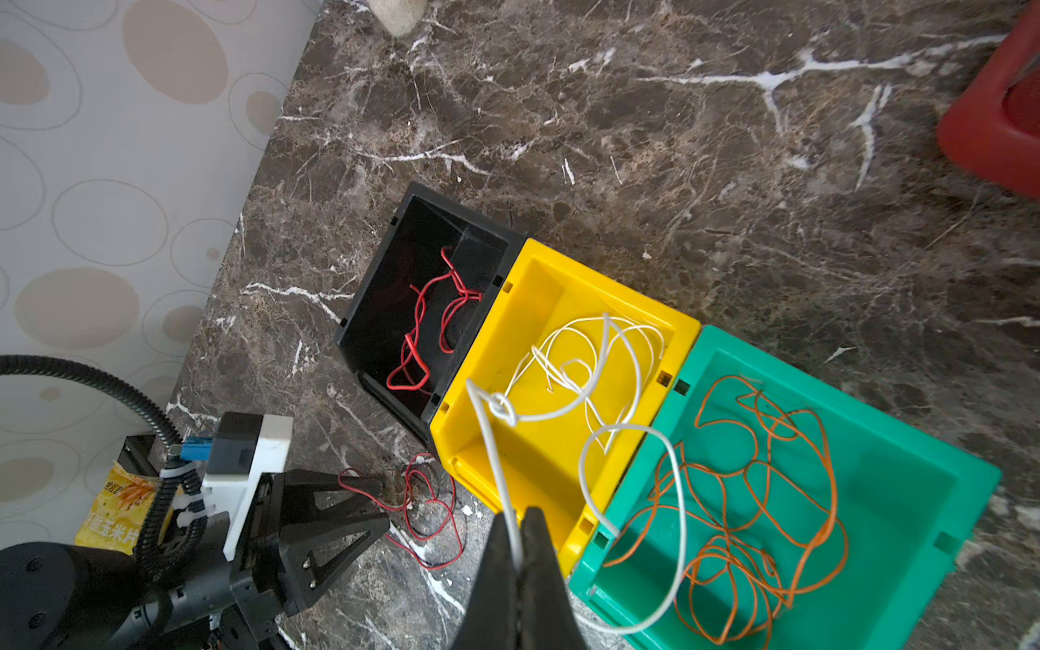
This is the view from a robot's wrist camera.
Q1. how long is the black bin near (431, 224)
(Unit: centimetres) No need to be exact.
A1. about 18 cm

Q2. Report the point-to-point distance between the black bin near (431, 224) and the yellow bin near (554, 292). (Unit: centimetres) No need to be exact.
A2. about 12 cm

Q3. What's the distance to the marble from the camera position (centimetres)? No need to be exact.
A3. about 29 cm

